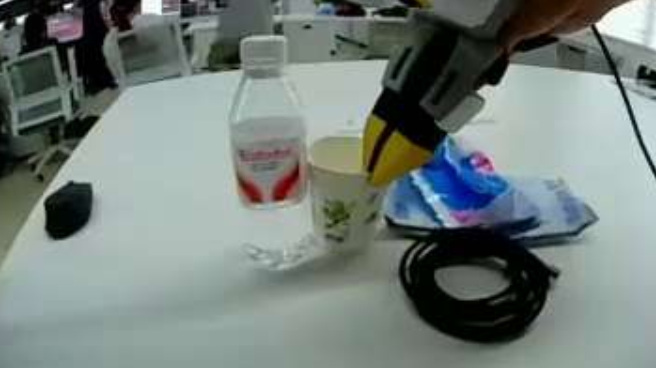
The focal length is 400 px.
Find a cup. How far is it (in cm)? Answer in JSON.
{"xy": [346, 207], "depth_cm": 30.5}
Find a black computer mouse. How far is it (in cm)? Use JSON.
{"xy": [66, 207], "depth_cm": 32.0}
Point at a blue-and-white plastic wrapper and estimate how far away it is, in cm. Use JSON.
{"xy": [459, 192], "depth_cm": 38.7}
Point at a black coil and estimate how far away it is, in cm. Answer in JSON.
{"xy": [497, 318], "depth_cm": 26.9}
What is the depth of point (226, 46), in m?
2.475
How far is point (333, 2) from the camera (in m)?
3.334
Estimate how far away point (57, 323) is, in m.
0.226
